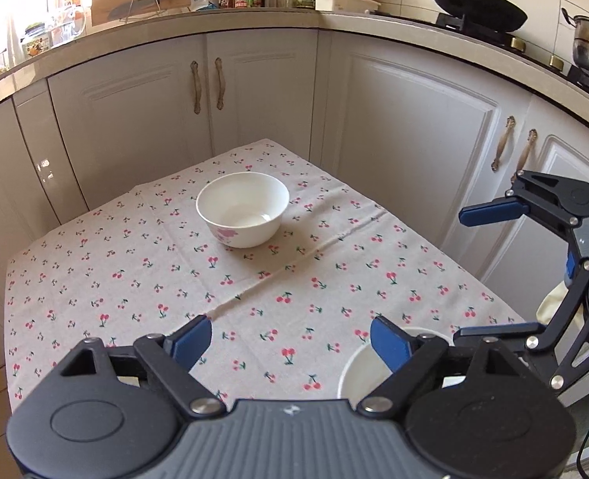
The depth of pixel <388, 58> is 63.6 centimeters.
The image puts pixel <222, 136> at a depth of 77.4 centimeters.
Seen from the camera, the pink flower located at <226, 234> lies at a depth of 32.0 centimeters.
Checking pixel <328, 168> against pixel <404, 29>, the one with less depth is pixel <404, 29>.
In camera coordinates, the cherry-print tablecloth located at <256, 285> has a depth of 31.4 centimeters.
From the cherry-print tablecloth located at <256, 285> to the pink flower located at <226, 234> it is 6.6 centimeters.
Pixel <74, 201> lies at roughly 56.6 centimeters from the camera.
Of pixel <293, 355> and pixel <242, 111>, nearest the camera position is pixel <293, 355>.
